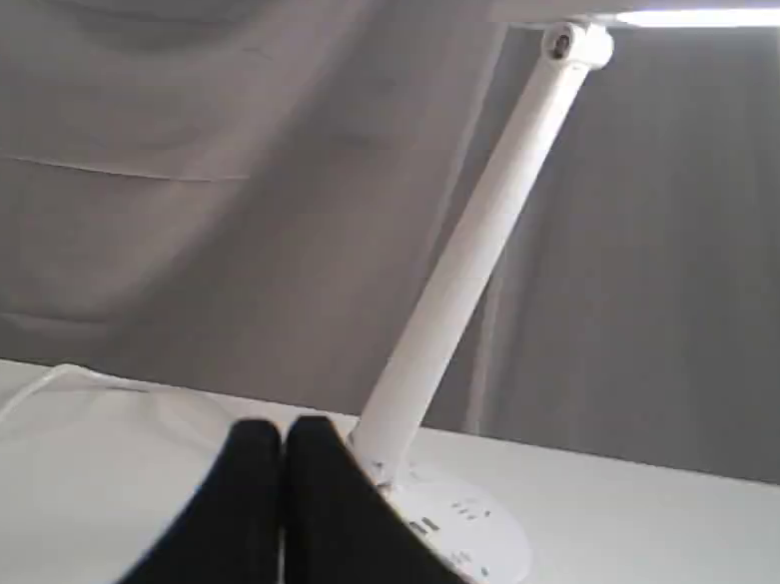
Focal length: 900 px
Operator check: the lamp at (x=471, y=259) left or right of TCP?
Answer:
right
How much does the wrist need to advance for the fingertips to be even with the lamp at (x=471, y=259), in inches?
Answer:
13.5 in
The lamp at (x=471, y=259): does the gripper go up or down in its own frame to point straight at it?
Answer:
down
